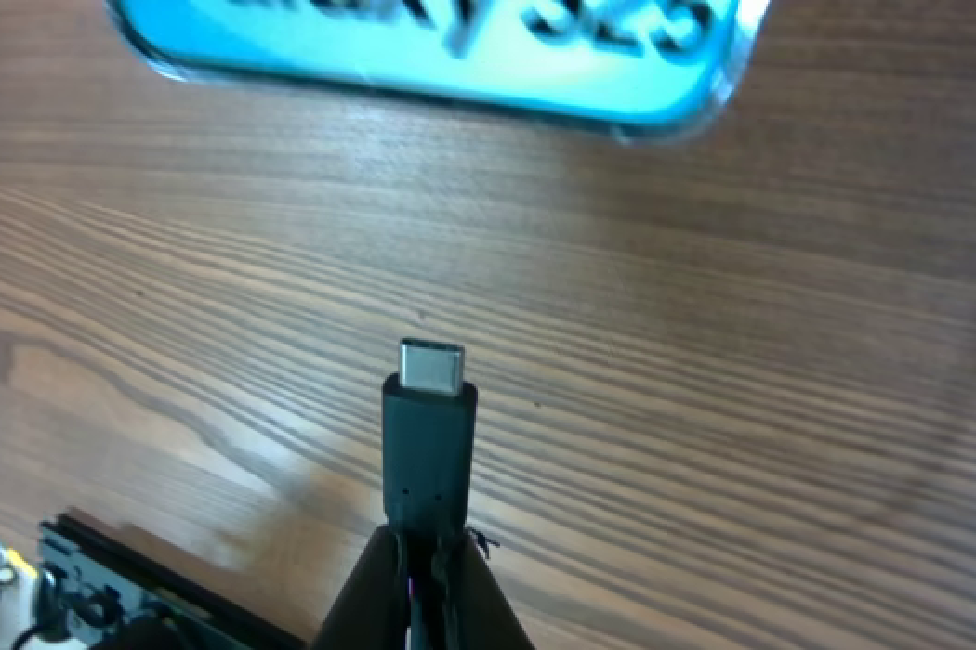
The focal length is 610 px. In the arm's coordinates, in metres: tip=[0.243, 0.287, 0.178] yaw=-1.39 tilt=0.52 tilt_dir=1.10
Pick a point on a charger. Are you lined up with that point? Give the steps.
Charger: pixel (430, 418)
Going straight down, the gripper lands at: (603, 365)
Gap right in the picture ≈ 0.004 m
Gap up in the picture ≈ 0.025 m, ignoring height (the point only appears below the landing spot because of the viewpoint)
Picture right, in the arm's axes = (cos(yaw), sin(yaw)) = (cos(-1.39), sin(-1.39)) = (0.180, -0.984)
Picture up, in the arm's axes = (-sin(yaw), cos(yaw)) = (0.984, 0.180)
Move = gap right * picture right + gap up * picture up = 0.004 * (0.180, -0.984) + 0.025 * (0.984, 0.180) = (0.025, 0.001) m
Target = tip + move = (0.243, 0.287) + (0.025, 0.001) = (0.268, 0.288) m
Distance to move = sqrt(0.025^2 + 0.001^2) = 0.025 m
Lined up (within 0.02 m)? 0.025 >= 0.02, so no
